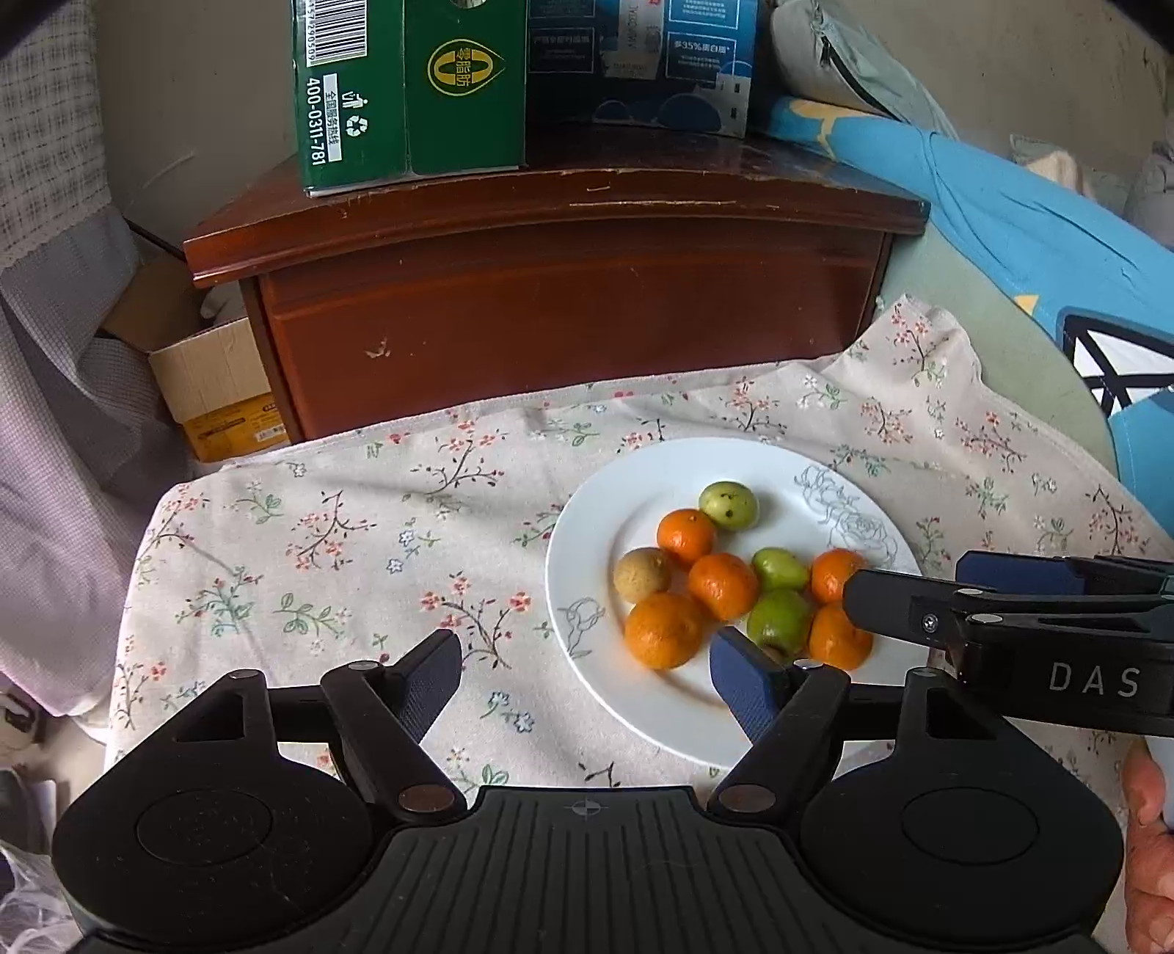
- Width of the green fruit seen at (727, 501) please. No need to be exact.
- 3 centimeters
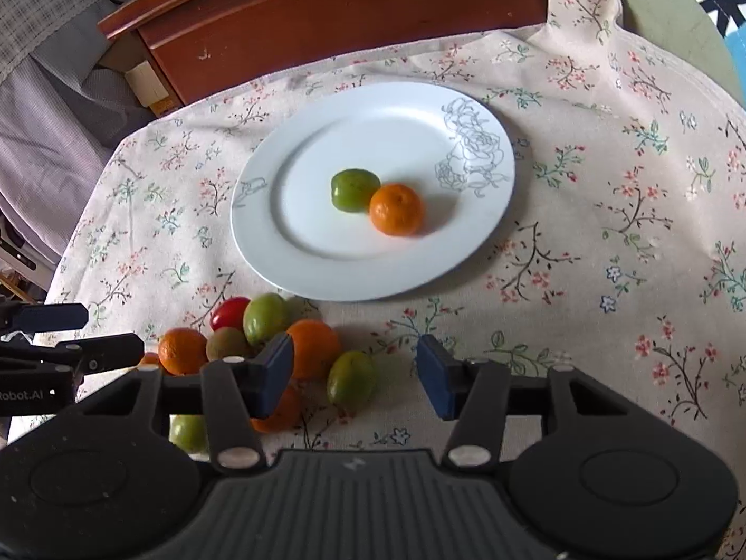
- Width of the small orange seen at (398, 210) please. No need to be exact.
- 3 centimeters
